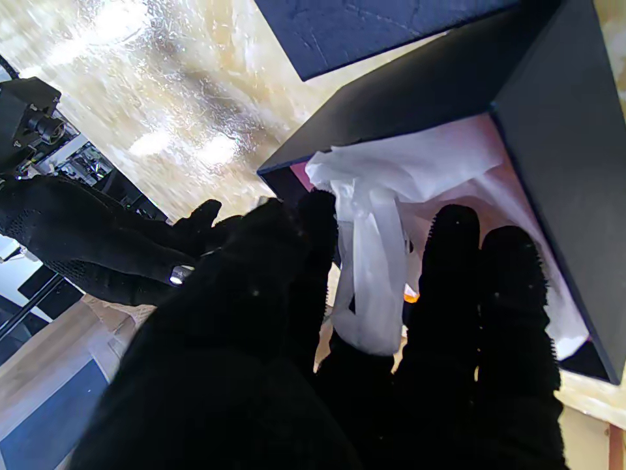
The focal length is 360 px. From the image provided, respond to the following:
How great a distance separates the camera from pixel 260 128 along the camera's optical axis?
11.85 inches

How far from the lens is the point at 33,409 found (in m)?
0.720

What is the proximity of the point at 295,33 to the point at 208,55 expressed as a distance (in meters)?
0.128

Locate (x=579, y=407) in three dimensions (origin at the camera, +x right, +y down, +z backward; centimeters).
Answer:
(25.4, 16.5, -32.4)

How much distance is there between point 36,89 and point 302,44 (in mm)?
176

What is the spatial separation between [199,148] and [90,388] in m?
0.569

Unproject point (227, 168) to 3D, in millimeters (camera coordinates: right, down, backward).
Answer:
(-95, -74, -406)

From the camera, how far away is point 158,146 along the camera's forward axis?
492 millimetres

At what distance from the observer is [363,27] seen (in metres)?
0.143

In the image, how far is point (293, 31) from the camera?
0.167m

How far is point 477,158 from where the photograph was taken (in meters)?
0.102

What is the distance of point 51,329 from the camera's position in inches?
36.51

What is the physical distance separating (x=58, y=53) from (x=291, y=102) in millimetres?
392

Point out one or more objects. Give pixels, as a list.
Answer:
- plastic bag (370, 260)

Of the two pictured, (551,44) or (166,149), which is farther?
(166,149)

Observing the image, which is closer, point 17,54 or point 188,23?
point 188,23

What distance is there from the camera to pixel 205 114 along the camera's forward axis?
34.2cm

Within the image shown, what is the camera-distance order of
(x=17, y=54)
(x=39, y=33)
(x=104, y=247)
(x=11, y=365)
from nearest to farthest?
(x=104, y=247) → (x=39, y=33) → (x=17, y=54) → (x=11, y=365)
